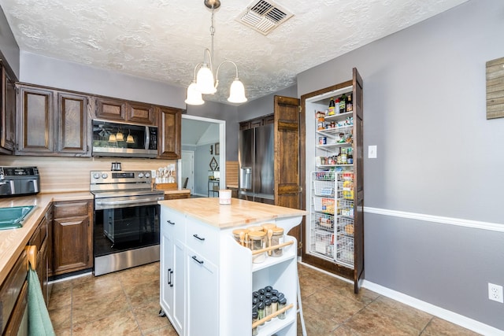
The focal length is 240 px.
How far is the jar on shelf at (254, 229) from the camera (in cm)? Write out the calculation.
Edge pixels: (247, 228), (263, 228)
Actual span ≈ 9.3 cm
Span in the image = 263 - 247 = 16 px
Depth = focal length * actual span / span in the image = 240 * 9.3 / 16 = 139.5 cm
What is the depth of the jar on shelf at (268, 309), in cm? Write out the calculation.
Edge pixels: (267, 298), (268, 315)
Actual span ≈ 9.7 cm
Span in the image = sqrt((268 - 267)^2 + (315 - 298)^2) = 17 px
Depth = focal length * actual span / span in the image = 240 * 9.7 / 17 = 136.9 cm
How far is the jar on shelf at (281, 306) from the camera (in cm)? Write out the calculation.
Edge pixels: (282, 296), (282, 319)
Actual span ≈ 13.0 cm
Span in the image = 319 - 296 = 23 px
Depth = focal length * actual span / span in the image = 240 * 13.0 / 23 = 135.7 cm
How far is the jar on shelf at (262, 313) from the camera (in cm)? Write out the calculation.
Edge pixels: (261, 301), (261, 324)
Actual span ≈ 12.7 cm
Span in the image = 324 - 301 = 23 px
Depth = focal length * actual span / span in the image = 240 * 12.7 / 23 = 132.5 cm
